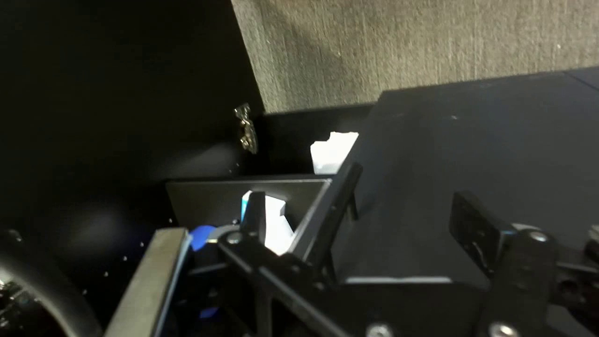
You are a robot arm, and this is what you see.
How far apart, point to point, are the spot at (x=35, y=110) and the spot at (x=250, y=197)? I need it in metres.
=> around 0.396 metres
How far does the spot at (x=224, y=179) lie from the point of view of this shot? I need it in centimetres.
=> around 53.7 centimetres
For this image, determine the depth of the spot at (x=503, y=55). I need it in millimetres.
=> around 776 millimetres
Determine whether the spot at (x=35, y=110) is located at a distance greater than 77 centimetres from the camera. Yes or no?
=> no
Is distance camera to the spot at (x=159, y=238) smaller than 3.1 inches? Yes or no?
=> no
